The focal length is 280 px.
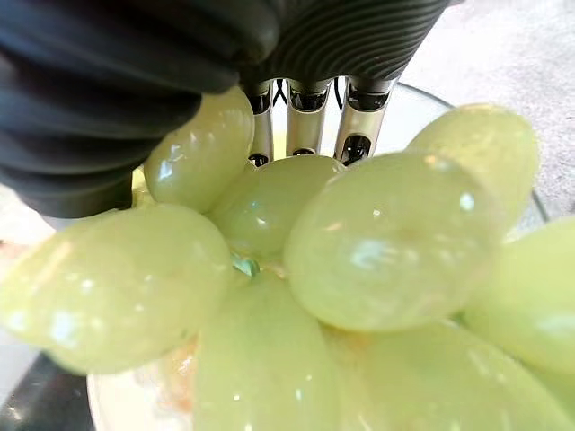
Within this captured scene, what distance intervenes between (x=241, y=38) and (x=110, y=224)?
0.048m

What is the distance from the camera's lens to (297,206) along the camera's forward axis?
0.087 m

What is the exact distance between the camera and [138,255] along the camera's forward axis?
0.064 metres

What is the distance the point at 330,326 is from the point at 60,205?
2.81 inches

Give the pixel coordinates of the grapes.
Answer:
(359,242)

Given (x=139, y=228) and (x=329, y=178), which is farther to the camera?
(x=329, y=178)

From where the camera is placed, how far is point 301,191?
8.8cm

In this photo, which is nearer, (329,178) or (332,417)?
(332,417)

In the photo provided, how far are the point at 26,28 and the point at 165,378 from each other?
127 millimetres

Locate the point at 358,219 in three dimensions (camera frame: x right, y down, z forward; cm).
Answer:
(1.9, -0.2, 6.4)

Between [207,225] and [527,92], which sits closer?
[207,225]

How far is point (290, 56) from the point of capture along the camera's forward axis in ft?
0.266

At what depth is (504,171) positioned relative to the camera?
0.072 meters

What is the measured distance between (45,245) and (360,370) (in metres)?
0.078

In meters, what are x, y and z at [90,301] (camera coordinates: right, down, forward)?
(-0.039, 0.015, 0.061)

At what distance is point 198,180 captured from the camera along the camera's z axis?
0.083 meters

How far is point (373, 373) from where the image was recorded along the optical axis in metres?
0.062

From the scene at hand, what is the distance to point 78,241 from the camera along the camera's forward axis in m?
0.062
